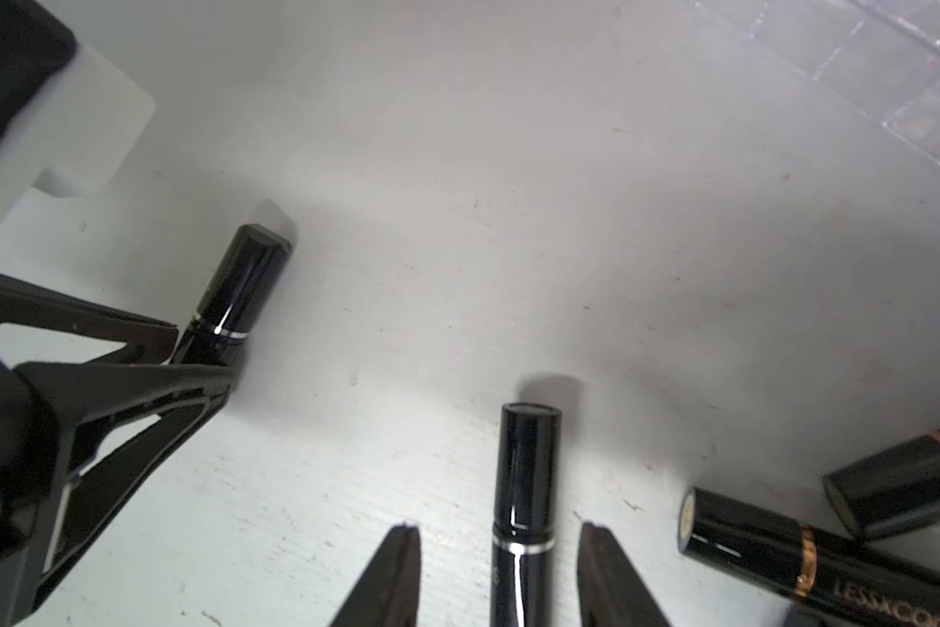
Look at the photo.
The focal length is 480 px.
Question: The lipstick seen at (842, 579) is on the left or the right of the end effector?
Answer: Right.

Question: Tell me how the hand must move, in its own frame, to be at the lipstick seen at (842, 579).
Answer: Right: 9.4 centimetres, down: 3.6 centimetres and forward: 1.9 centimetres.

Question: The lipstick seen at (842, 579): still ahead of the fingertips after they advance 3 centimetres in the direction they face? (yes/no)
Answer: No.

